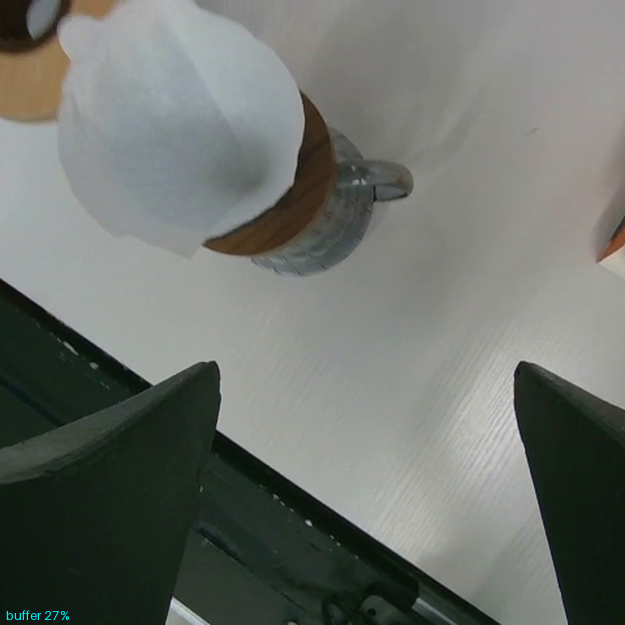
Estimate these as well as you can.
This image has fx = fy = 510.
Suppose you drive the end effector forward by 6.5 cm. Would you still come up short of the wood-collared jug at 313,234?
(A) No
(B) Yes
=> (B)
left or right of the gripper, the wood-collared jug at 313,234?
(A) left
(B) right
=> (A)
